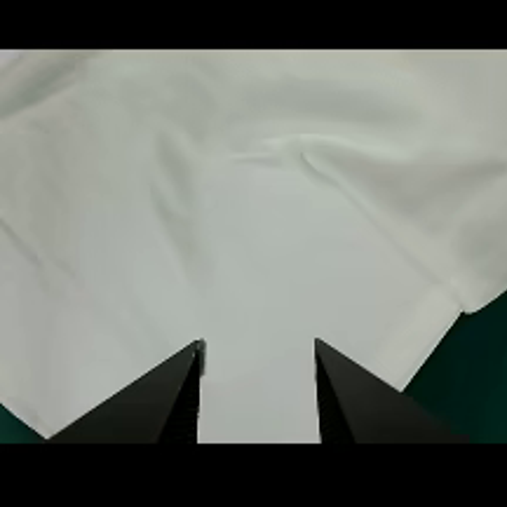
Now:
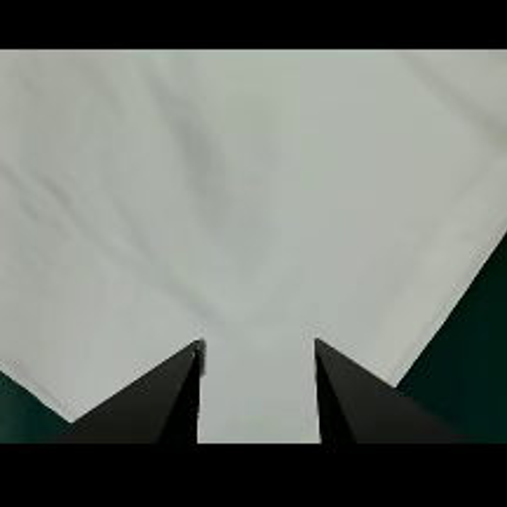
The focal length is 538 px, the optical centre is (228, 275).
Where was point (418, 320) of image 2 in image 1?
hidden
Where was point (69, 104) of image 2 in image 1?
[94, 213]
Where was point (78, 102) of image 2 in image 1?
[102, 212]
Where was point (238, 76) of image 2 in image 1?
[235, 208]
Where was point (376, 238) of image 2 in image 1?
[341, 341]
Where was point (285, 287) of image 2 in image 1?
[267, 371]
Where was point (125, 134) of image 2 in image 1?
[140, 241]
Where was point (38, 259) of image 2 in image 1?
[60, 330]
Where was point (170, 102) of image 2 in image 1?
[179, 220]
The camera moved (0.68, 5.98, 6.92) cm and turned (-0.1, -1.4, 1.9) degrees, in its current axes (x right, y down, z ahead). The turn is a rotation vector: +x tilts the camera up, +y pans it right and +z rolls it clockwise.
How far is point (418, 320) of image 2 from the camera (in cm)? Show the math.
Match in image 1: hidden, so can't triangulate
Estimated depth ~ 28.9 cm
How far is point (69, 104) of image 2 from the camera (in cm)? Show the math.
Match in image 1: (94, 213)
Lens distortion: small
Corrected for the turn = (94, 213) rotated by (0.1, 1.4, -1.9) degrees = (106, 217)
Disparity in y = 217 - 104 = 113 px
Pixels from centre = 217 - 275 = -58 px
Depth = (focal length * move down - pixels from centre * move ahead) / disparity = (538 * 5.98 - (-58) * 6.92) / 113 = (3217.24 - (-401.36)) / 113 = 3618.6 / 113 = 32.0 cm
